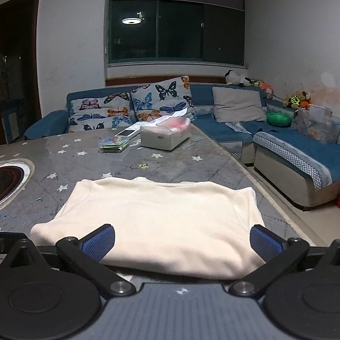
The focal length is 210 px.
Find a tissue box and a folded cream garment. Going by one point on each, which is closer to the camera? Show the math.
Tissue box: pixel (165, 135), depth ≈ 47.5 cm
Folded cream garment: pixel (159, 219), depth ≈ 23.8 cm
Depths: 23.8 < 47.5
Closer: folded cream garment
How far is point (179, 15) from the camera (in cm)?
236.3
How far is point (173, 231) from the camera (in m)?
0.218
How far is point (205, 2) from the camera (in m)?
2.298
